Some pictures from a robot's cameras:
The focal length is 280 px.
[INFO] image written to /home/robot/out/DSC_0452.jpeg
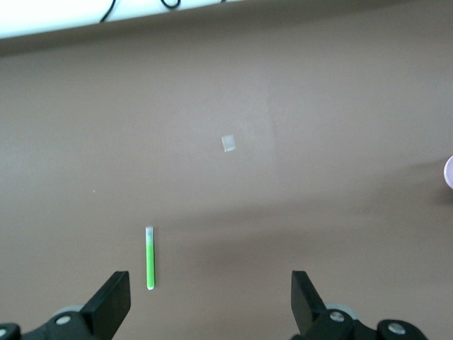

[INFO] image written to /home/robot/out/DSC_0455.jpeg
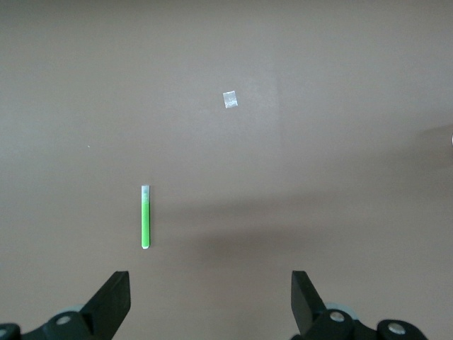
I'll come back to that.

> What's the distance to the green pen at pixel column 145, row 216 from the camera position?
about 56.4 centimetres
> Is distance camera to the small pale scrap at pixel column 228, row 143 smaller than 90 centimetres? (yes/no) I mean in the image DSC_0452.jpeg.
yes
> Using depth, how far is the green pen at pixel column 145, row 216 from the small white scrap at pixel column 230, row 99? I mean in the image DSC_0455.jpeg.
about 29.2 centimetres
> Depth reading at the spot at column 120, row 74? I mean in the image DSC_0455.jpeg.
about 54.2 centimetres
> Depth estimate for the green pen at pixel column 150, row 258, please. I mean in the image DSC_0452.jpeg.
about 57.9 centimetres
